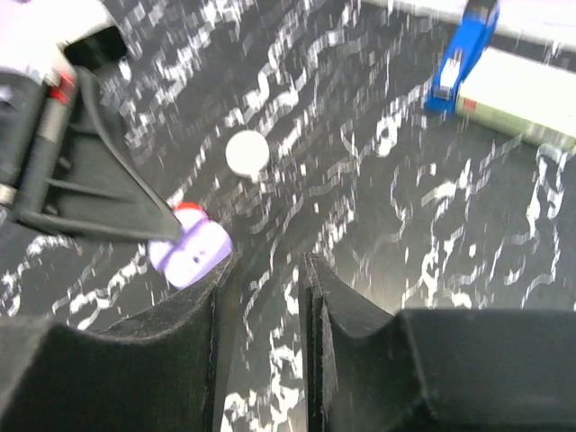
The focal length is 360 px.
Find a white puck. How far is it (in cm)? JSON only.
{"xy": [247, 148], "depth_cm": 40.1}
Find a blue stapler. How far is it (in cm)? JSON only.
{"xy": [474, 31], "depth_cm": 35.2}
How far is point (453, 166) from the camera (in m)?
0.358
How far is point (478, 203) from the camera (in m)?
0.340
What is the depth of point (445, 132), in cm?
37.1
